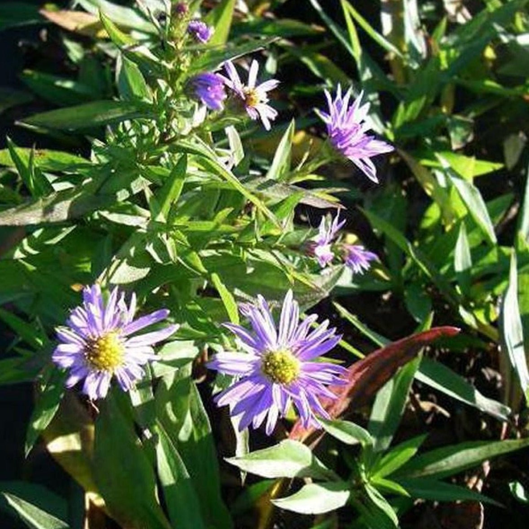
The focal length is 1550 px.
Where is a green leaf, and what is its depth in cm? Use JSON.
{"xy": [88, 115], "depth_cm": 38.0}
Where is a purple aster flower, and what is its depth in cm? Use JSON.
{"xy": [278, 366], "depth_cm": 36.6}
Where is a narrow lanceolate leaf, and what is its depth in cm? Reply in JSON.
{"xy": [374, 374], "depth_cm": 43.5}
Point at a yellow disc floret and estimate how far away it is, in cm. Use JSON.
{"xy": [280, 366], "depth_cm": 36.6}
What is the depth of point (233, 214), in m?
0.40
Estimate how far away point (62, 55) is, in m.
0.55
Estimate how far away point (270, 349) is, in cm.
36.8
